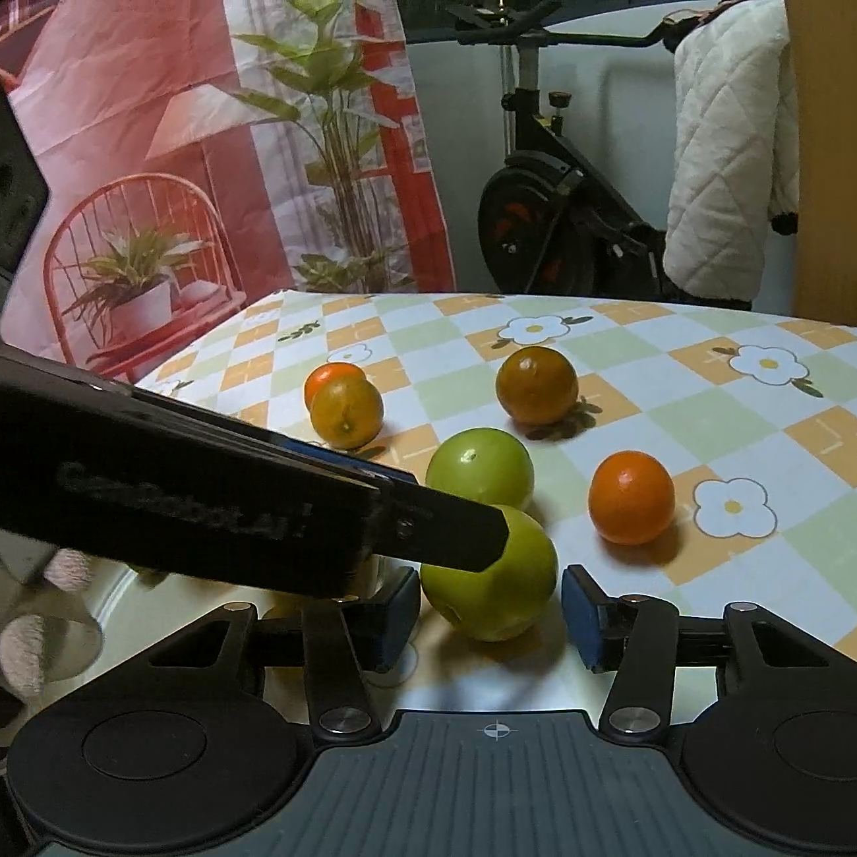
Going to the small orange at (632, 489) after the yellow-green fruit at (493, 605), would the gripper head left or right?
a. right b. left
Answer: a. right
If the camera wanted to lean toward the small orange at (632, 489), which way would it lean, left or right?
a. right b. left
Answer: a. right
